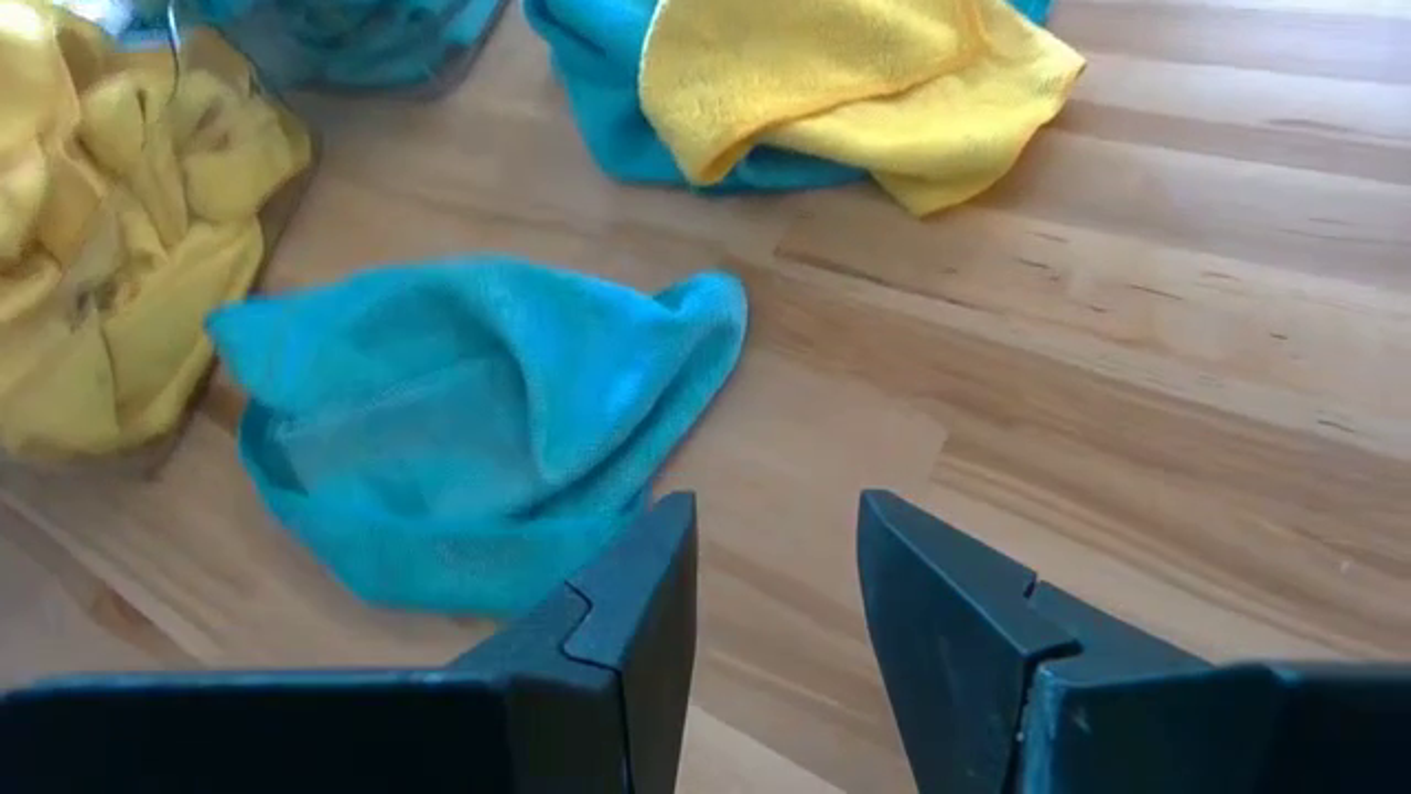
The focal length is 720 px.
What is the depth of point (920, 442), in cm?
26.3
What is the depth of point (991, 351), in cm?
26.9
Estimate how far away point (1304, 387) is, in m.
0.234
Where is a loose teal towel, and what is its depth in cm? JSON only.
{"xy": [477, 431], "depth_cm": 29.9}
